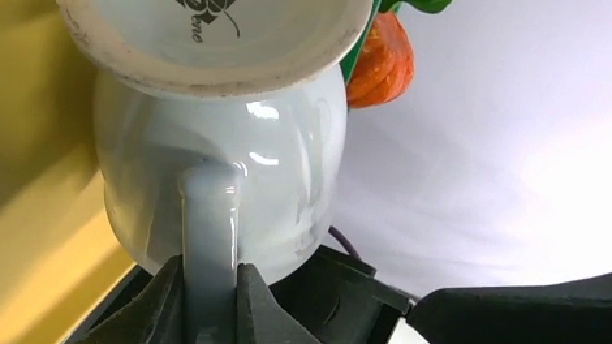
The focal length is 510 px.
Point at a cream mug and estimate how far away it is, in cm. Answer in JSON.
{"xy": [218, 7], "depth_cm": 11.8}
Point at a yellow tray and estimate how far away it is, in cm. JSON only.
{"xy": [21, 252], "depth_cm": 16.6}
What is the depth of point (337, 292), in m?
0.352
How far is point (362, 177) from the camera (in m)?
0.642
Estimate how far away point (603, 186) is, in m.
0.541
